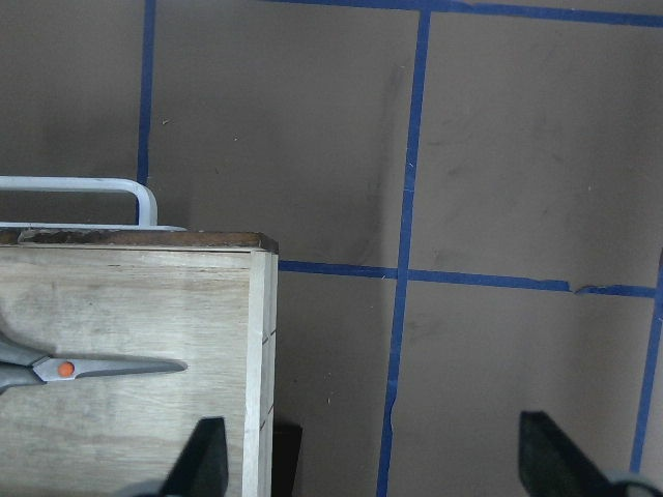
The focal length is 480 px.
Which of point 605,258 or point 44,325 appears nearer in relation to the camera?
point 44,325

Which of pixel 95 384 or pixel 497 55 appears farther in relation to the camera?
pixel 497 55

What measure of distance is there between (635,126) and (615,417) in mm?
269

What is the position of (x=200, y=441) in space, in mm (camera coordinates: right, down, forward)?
(-35, 51, 129)

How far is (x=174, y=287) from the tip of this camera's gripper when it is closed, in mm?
220

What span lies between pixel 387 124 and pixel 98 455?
346mm

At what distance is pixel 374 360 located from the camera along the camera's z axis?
0.452 meters

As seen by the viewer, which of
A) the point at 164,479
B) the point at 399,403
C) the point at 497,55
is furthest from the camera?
the point at 399,403

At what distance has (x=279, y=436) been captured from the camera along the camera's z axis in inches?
17.54

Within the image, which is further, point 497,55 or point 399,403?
point 399,403

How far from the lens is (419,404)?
455 millimetres

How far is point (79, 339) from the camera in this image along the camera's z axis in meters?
0.339

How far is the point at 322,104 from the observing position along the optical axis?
0.430 meters

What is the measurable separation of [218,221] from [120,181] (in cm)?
14.1

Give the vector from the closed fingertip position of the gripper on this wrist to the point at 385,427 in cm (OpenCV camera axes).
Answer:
(3.8, 11.0, 29.7)

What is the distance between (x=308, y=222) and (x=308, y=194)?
2.5cm

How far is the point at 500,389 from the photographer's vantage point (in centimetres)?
45.2

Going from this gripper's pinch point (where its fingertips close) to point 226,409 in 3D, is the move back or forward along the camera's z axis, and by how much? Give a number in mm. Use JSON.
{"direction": "forward", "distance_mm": 175}

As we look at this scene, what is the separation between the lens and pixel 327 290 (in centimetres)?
44.6

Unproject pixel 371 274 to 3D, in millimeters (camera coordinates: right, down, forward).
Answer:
(36, 22, 444)

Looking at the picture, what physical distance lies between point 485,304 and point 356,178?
16.6 cm

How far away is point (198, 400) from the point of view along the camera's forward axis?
0.336 metres

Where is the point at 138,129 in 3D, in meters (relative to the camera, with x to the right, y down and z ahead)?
(-0.176, -0.110, 0.436)

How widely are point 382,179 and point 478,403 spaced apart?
0.749 ft

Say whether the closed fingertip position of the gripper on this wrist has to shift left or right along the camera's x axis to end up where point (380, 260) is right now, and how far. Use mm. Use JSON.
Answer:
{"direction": "right", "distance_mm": 32}

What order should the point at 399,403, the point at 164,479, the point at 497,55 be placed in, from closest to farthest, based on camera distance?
the point at 164,479 → the point at 497,55 → the point at 399,403

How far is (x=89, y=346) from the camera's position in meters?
0.338
